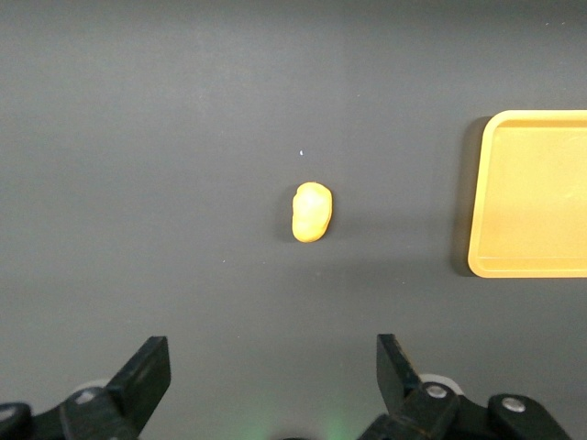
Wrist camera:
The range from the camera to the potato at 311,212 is 20.6 in.
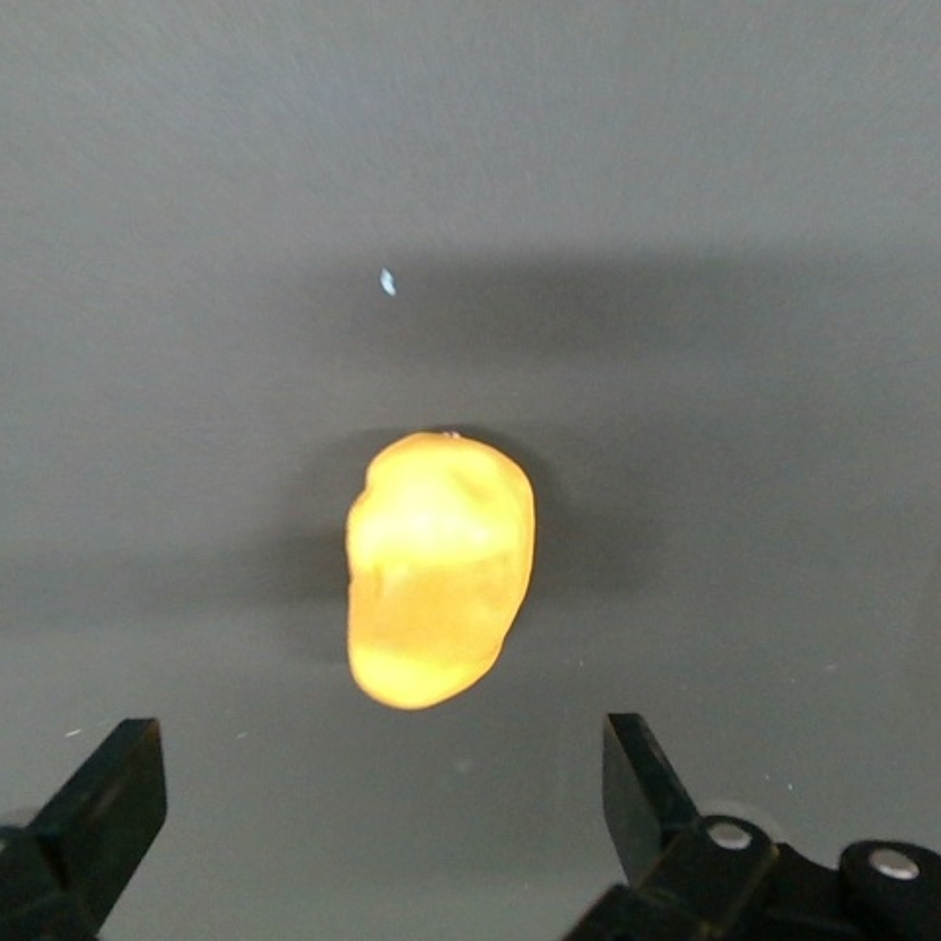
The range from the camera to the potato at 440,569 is 8.7 in.
